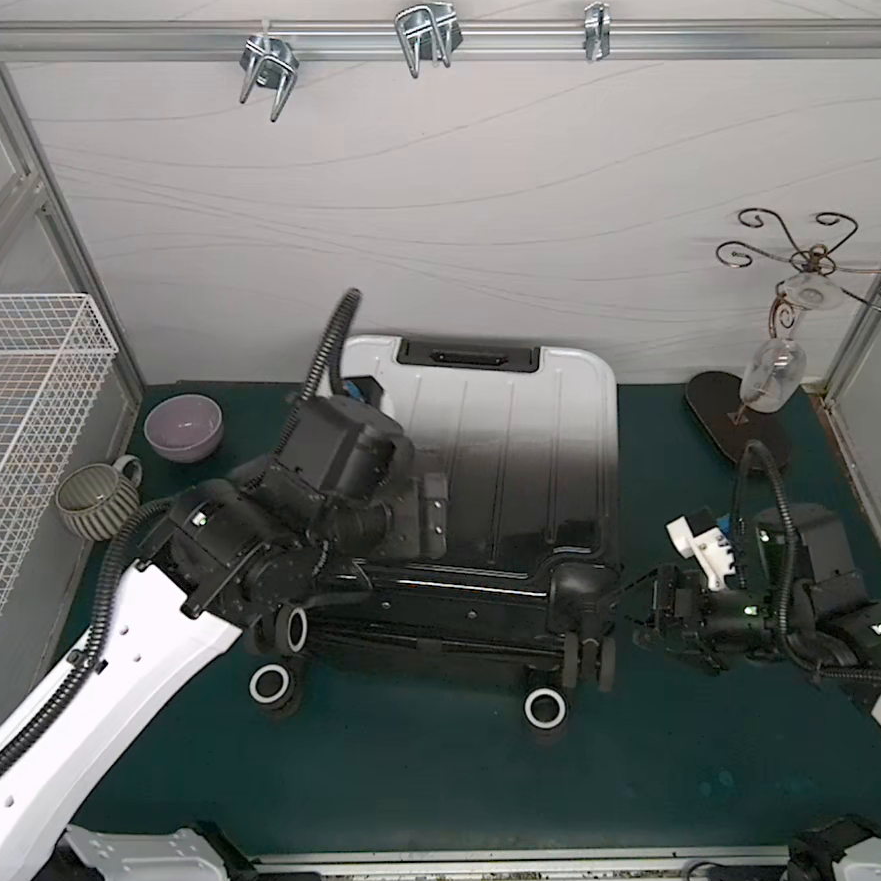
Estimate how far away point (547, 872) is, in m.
0.784
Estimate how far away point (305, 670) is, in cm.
89.5
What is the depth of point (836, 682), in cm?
54.4
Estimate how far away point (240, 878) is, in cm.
65.1
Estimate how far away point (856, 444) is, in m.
1.237
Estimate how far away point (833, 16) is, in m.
0.831
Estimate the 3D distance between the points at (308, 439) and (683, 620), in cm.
37.8
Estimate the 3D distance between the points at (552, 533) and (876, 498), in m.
0.681
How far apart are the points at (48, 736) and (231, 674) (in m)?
0.099
